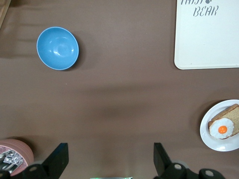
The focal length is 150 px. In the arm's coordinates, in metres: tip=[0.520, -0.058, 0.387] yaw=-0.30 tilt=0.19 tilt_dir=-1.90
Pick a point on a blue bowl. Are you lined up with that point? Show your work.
Blue bowl: at (58, 48)
Spot straight below the gripper: (118, 79)
Offset right in the image ≈ -0.207 m
Offset up in the image ≈ 0.115 m
Image right, in the arm's axes = (cos(yaw), sin(yaw)) = (cos(-0.30), sin(-0.30)) = (0.955, -0.296)
Image up, in the arm's axes = (-sin(yaw), cos(yaw)) = (0.296, 0.955)
Move = offset right × image right + offset up × image up = -0.207 × (0.955, -0.296) + 0.115 × (0.296, 0.955) = (-0.164, 0.171) m
New position = tip + move = (0.520, -0.058) + (-0.164, 0.171) = (0.356, 0.113) m
Length of the move = √((-0.164)² + 0.171²) = 0.237 m
Lined up (within 0.02 m)? 0.237 ≥ 0.02, so no
